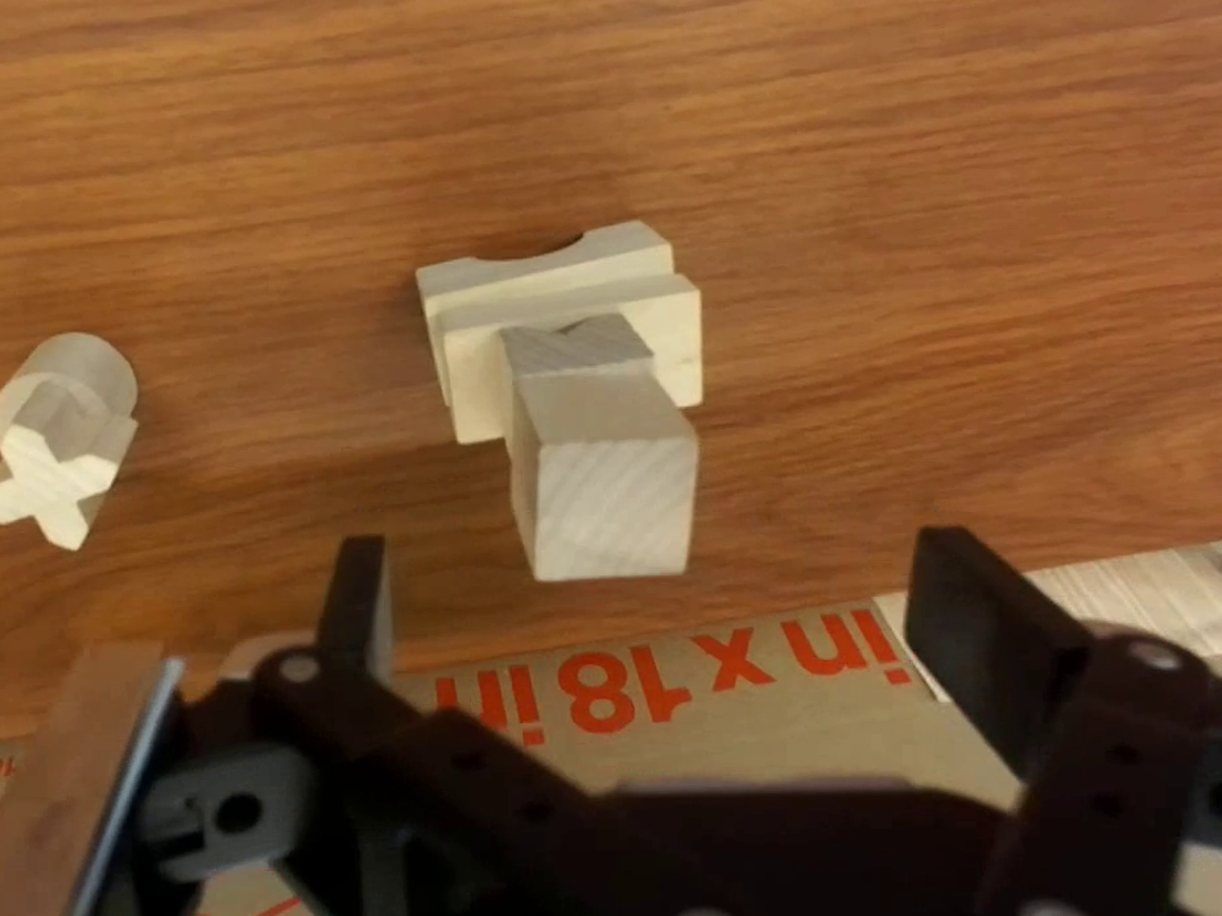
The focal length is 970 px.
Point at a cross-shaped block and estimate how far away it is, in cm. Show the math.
Position in the image: (42, 479)
Opposite edges: (31, 516), (81, 405)
Size in the image = √((81 − 31)² + (516 − 405)²) = 122 px
True size ≈ 2.8 cm
Distance from the camera = focal length × true size ÷ size in the image = 970 × 2.8 ÷ 122 = 22.3 cm
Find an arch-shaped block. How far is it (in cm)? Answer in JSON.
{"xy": [557, 277], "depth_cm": 22.7}
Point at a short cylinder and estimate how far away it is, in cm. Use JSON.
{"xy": [89, 367], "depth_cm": 23.8}
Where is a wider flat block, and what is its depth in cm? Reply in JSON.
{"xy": [475, 387], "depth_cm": 22.1}
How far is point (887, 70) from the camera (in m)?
0.244
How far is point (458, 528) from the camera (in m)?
0.290
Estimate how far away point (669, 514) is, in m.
0.176
